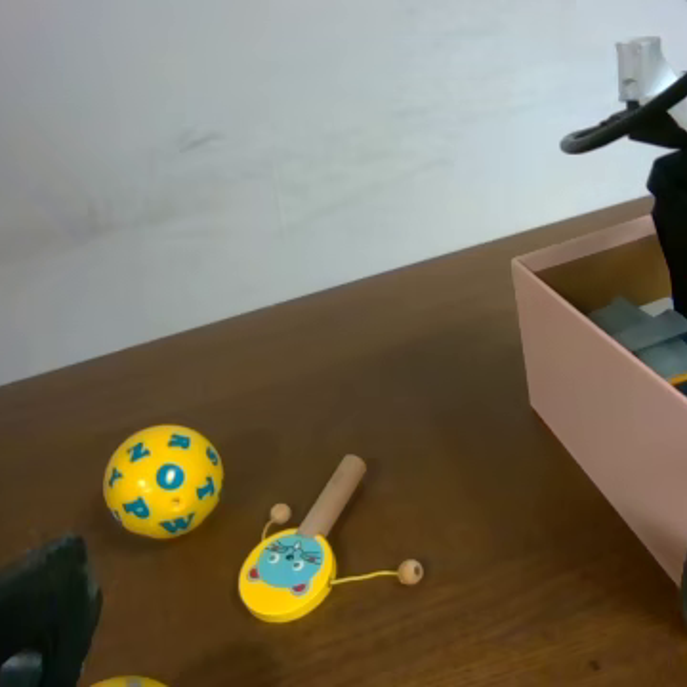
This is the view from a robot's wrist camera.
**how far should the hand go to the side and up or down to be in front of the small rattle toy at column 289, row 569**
left: 0.052 m, then down: 0.168 m

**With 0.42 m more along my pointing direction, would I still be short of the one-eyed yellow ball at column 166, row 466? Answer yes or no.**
no

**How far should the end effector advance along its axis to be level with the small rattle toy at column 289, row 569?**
0.160 m

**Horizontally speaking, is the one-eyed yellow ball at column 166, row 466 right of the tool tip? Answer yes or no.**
no

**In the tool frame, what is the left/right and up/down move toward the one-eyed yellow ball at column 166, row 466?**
left: 0.122 m, then down: 0.136 m

